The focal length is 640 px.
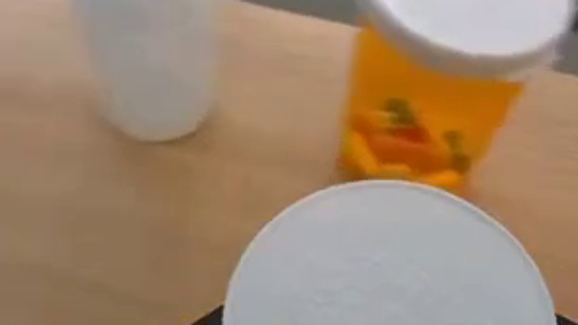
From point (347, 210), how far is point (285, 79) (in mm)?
114

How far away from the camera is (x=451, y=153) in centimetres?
15.9

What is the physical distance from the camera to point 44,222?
0.558 feet

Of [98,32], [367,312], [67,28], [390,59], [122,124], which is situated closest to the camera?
[367,312]

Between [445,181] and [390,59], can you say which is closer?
[390,59]

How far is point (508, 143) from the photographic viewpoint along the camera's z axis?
0.194m

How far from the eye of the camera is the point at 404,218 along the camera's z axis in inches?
3.65

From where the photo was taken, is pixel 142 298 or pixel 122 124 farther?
pixel 122 124

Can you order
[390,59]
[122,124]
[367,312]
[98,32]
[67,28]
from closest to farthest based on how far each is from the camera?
[367,312] < [390,59] < [98,32] < [122,124] < [67,28]

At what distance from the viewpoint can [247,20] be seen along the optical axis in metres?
0.216

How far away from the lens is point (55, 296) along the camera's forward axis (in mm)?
158

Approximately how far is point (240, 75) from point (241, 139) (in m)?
0.025

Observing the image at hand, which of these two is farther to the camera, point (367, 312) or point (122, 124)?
point (122, 124)

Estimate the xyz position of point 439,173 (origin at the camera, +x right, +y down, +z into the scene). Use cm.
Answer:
(4.1, 0.3, 17.0)

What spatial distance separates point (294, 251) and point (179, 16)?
3.25 inches

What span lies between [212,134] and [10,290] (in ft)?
0.223

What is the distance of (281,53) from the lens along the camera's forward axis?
209mm

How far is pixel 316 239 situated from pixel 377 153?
0.082m

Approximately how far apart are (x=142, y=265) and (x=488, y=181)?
101mm

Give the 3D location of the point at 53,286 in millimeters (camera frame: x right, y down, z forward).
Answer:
(-58, 31, 160)

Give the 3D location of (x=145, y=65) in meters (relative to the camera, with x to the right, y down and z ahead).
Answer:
(-0.035, -0.023, 0.162)

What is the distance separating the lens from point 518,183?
185 mm

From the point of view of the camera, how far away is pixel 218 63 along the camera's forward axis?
20.4 cm
